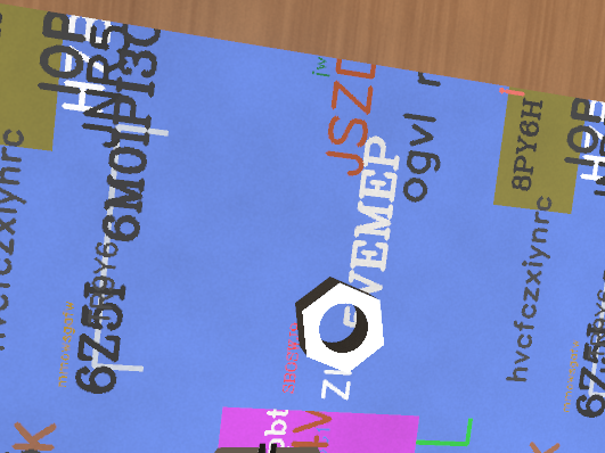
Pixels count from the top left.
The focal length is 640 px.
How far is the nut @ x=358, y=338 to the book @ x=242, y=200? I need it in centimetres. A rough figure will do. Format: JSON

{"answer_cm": 4}

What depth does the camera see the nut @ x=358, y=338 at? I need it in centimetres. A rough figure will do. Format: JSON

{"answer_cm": 16}

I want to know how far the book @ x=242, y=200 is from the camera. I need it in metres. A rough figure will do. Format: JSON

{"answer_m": 0.16}

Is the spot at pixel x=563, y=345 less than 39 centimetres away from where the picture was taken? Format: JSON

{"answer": true}

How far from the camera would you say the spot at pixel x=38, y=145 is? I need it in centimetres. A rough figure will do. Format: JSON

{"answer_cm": 15}

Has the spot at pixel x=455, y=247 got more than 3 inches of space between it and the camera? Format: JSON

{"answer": true}

